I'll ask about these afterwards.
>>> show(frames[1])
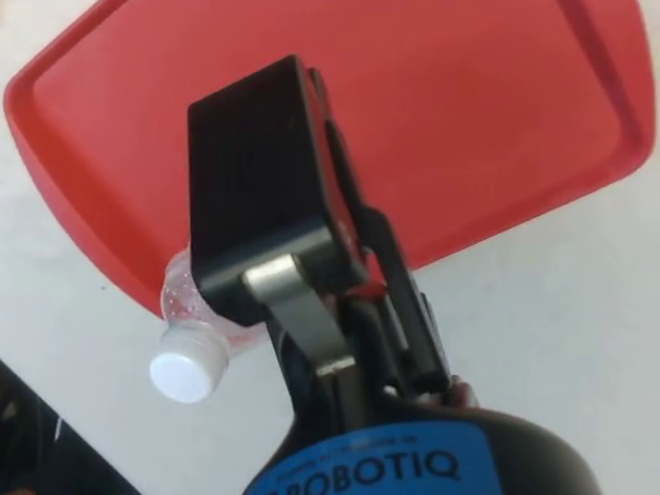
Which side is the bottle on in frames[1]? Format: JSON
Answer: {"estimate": "left"}
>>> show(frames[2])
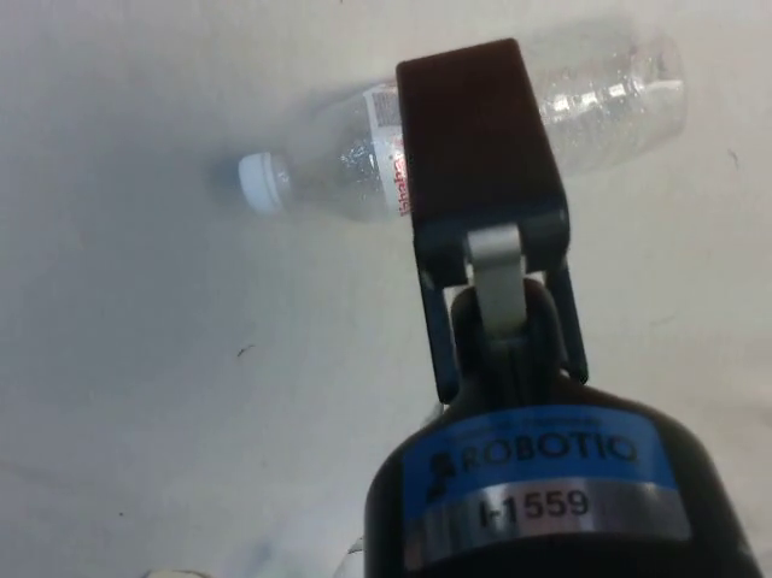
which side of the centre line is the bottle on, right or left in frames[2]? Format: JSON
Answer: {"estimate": "right"}
